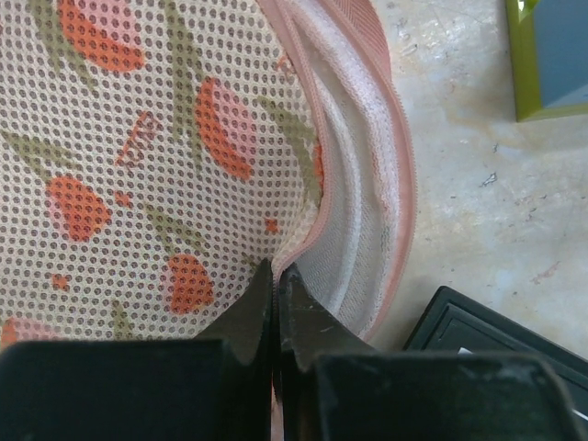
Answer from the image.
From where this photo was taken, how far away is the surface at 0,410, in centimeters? Somewhere near 2.9 cm.
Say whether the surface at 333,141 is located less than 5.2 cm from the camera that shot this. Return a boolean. False
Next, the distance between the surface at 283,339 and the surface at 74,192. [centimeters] They're about 9.6 cm apart.
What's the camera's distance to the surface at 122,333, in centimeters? I'd say 14.4 cm.
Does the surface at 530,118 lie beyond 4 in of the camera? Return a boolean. True
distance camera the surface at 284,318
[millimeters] Close to 91 mm.
